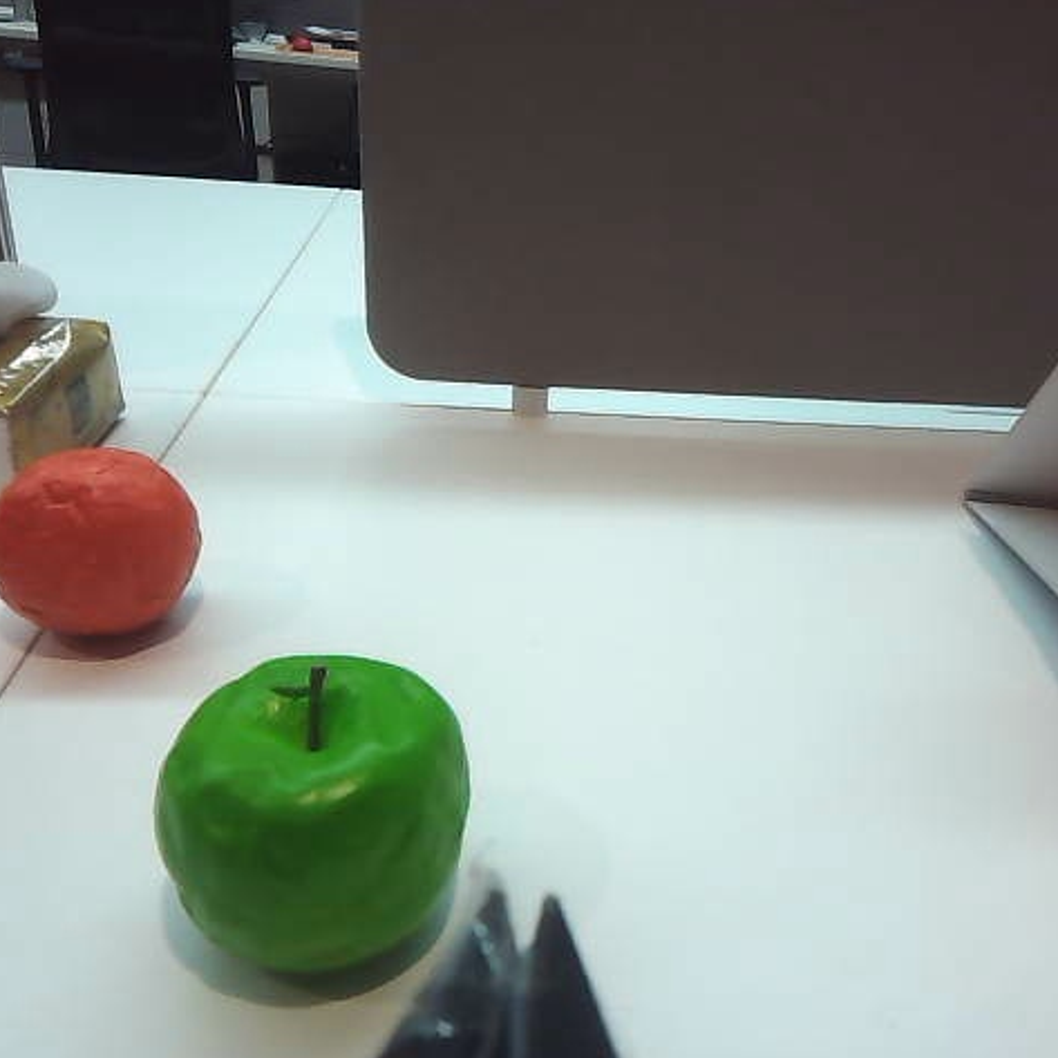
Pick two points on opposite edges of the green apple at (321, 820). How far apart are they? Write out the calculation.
Real span ≈ 7.6 cm
Opposite edges: (155, 820), (466, 820)
Span in the image = 466 - 155 = 311 px
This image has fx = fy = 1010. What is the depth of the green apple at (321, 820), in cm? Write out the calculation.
Depth = focal length × real span / span in the image = 1010 × 7.6 / 311 = 24.7 cm
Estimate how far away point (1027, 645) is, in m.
0.460
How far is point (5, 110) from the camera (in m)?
2.981
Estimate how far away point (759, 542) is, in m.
0.527
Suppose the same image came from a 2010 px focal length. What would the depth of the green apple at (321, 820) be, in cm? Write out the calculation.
Depth = focal length × real span / span in the image = 2010 × 7.6 / 311 = 49.1 cm
